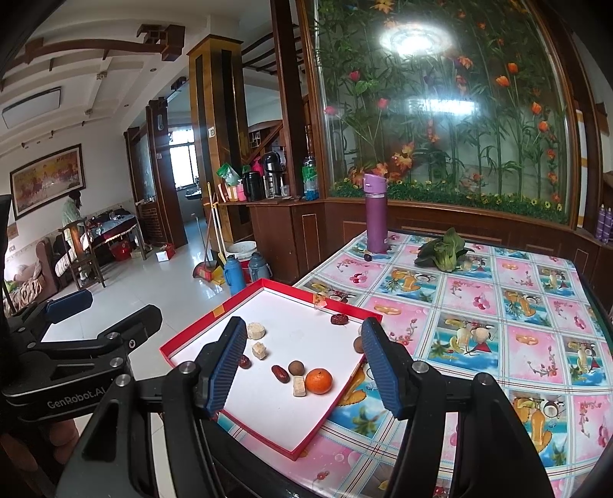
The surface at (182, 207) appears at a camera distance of 394 cm.
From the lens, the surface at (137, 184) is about 362 cm away.
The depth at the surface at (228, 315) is 42 cm.
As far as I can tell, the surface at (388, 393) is 7 cm from the camera.
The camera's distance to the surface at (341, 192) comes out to 158 cm.
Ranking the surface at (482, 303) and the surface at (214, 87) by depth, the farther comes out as the surface at (214, 87).
